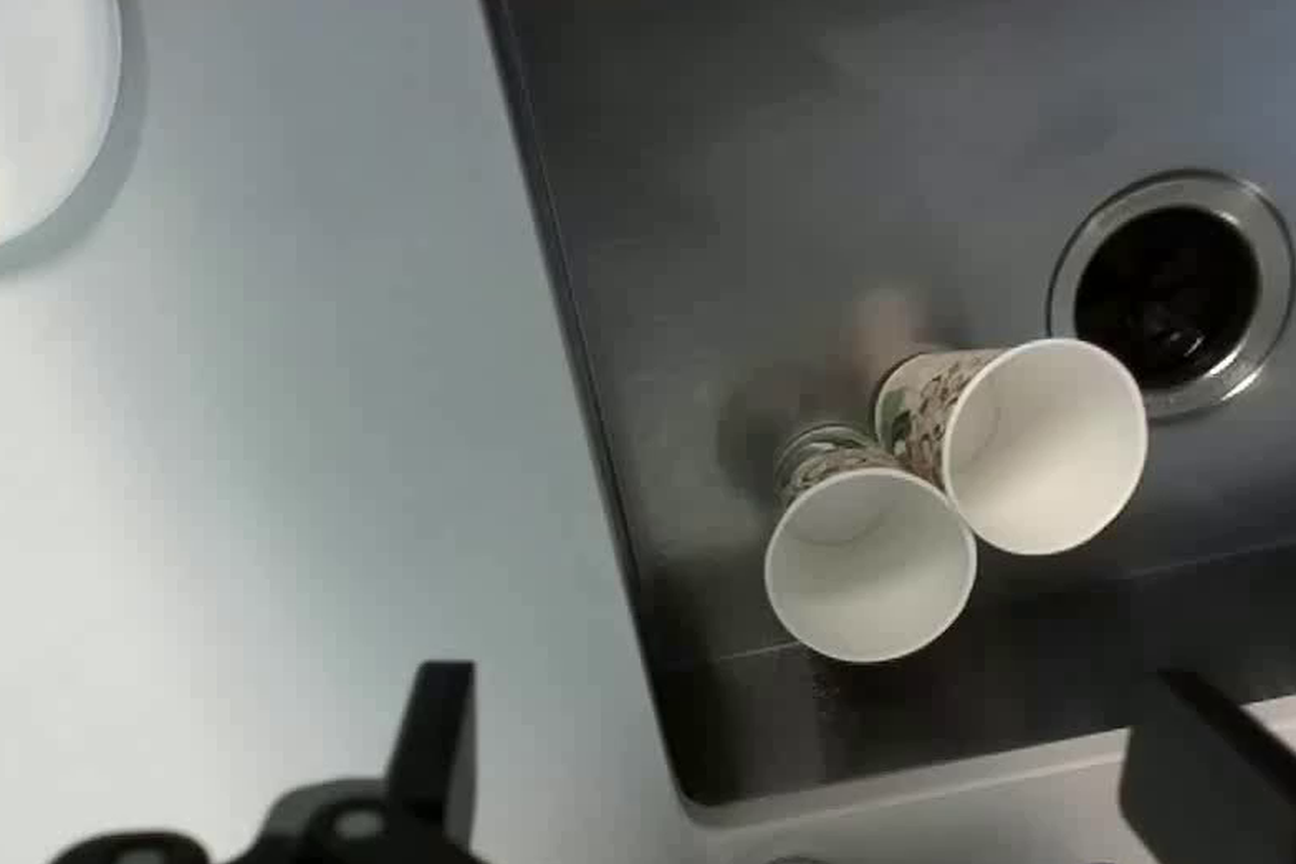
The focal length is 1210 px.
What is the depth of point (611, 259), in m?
0.587
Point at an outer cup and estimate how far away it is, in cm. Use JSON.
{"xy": [873, 556], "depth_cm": 54.0}
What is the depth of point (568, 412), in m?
0.439
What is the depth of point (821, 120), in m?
0.564
